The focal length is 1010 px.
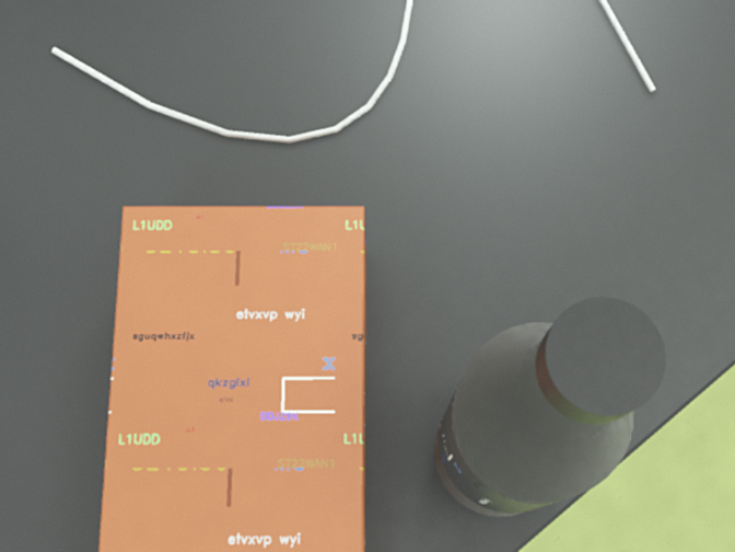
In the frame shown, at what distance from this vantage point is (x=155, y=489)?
40.7 centimetres

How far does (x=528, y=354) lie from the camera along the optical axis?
0.957 feet

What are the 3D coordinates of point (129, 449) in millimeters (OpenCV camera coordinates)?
(-97, 70, 411)

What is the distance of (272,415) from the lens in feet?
1.360

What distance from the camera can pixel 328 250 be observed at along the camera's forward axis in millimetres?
433

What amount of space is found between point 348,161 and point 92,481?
7.79 inches

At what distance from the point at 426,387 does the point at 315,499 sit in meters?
0.097

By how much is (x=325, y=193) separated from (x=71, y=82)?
14.6cm

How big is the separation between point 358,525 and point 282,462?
1.55 inches

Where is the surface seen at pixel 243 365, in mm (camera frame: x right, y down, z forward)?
(-52, 37, 420)

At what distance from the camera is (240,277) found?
1.412ft

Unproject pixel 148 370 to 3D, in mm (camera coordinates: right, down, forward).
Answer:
(-91, 39, 420)

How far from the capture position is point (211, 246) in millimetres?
434

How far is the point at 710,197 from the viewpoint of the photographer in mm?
505

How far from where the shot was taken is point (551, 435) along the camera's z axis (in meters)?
0.291

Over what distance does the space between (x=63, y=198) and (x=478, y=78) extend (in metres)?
0.220

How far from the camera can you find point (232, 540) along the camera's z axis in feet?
1.316

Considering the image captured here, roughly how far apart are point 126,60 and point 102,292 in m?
0.125
